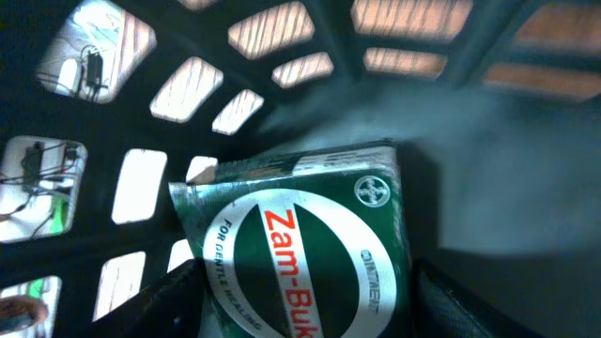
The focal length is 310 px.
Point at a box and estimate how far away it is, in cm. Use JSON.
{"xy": [293, 220], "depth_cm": 7.7}
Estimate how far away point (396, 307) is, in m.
0.078
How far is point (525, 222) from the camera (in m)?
0.095
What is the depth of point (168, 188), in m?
0.088
